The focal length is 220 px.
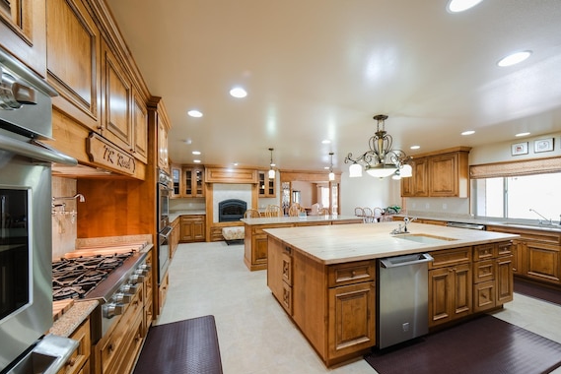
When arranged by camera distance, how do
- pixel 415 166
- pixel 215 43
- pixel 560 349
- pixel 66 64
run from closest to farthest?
pixel 66 64, pixel 215 43, pixel 560 349, pixel 415 166

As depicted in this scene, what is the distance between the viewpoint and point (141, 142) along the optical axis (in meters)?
2.17

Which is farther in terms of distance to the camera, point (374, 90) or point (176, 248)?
point (176, 248)

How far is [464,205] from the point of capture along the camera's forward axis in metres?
4.94

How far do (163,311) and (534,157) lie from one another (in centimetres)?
633

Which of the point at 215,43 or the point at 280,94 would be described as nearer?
the point at 215,43

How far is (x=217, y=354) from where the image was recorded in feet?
6.37

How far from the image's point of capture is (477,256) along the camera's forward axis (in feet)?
8.07

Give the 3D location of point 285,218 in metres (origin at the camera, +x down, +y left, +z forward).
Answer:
(0.70, -0.10, 4.82)

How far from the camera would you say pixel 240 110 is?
2731 mm

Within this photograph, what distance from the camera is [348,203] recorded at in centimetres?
878

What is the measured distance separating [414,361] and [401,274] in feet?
2.34

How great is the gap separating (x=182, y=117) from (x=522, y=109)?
4223 millimetres

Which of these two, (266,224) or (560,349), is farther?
(266,224)

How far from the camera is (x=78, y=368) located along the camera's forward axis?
36.7 inches

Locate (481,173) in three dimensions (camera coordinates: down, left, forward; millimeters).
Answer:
(-266, -4134, 4658)

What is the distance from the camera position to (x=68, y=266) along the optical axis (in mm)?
1561

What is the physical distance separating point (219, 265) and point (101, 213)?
2.70 m

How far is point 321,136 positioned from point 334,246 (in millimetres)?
2256

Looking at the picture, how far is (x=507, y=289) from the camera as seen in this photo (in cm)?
268

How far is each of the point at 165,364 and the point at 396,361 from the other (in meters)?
1.96

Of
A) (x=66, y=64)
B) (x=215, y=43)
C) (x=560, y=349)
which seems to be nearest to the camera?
(x=66, y=64)

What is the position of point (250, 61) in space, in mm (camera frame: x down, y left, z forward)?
(-968, 231, 1754)
